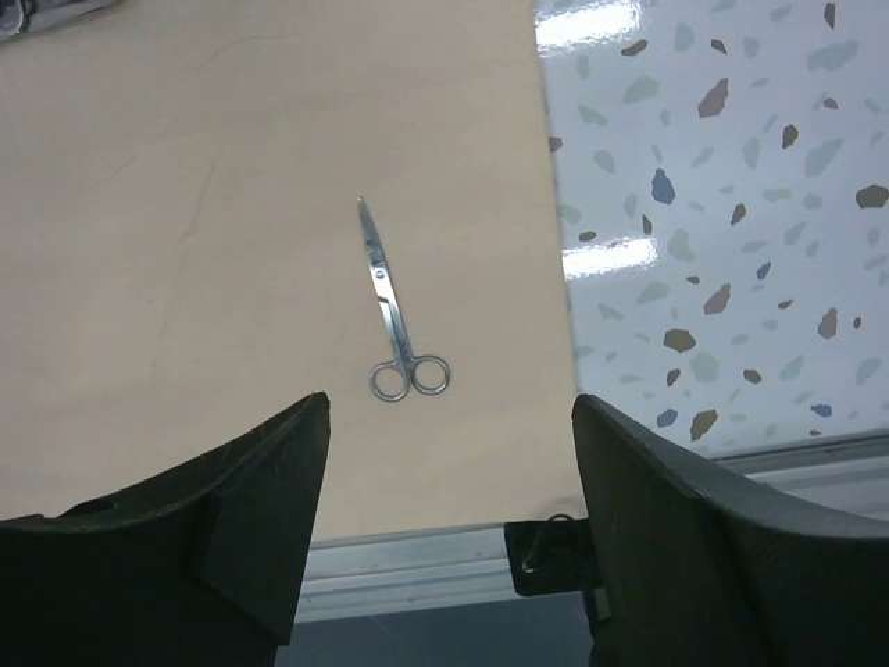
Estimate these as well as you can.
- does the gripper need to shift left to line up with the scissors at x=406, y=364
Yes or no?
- yes
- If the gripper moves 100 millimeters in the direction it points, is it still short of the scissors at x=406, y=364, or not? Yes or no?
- yes
